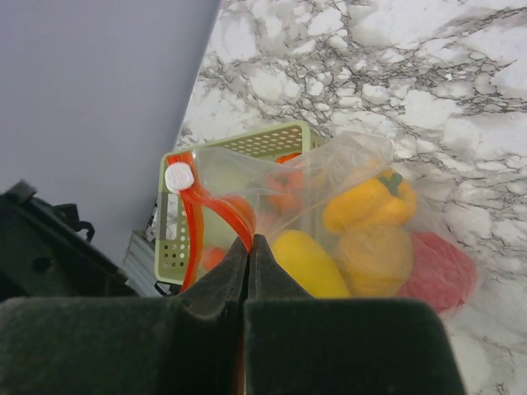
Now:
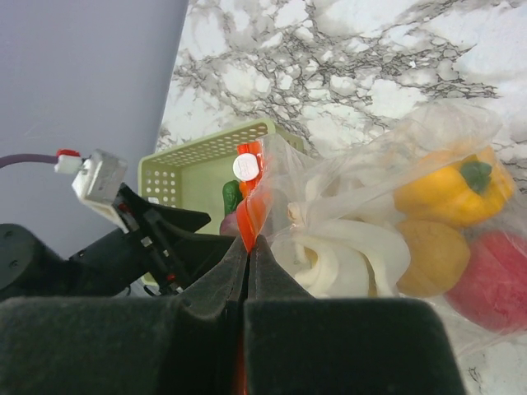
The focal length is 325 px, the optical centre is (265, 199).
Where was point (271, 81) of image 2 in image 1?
[301, 87]
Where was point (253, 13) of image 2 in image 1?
[286, 20]
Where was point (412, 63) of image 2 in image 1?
[448, 76]
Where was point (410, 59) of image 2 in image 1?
[446, 72]
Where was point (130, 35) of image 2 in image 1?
[160, 35]
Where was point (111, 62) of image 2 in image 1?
[140, 59]
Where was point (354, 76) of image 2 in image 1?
[387, 86]
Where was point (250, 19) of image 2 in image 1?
[283, 25]
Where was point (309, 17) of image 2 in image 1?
[343, 27]
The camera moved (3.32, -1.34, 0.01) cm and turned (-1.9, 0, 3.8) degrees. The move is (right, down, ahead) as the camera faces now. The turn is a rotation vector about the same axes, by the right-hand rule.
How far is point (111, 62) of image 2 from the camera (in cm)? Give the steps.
Same point in image 1: (140, 59)
Lens distortion: small
With the camera's turn undone = (140, 59) rotated by (1.9, 0, -3.8) degrees = (129, 55)
Shift in x = 129 - 111 = 18 px
Pixels from centre = 129 - 265 = -136 px
Depth = (focal length × move right - pixels from centre × move ahead) / shift = (325 × 3.32 - (-136) × 0.01) / 18 = (1079 - (-1.36)) / 18 = 1080.36 / 18 = 60.0 cm
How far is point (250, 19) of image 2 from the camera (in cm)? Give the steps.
Same point in image 1: (283, 25)
Lens distortion: small
With the camera's turn undone = (283, 25) rotated by (1.9, 0, -3.8) degrees = (271, 10)
Shift in x = 271 - 250 = 21 px
Pixels from centre = 271 - 265 = 6 px
Depth = (focal length × move right - pixels from centre × move ahead) / shift = (325 × 3.32 - 6 × 0.01) / 21 = (1079 - 0.06) / 21 = 1078.94 / 21 = 51.4 cm
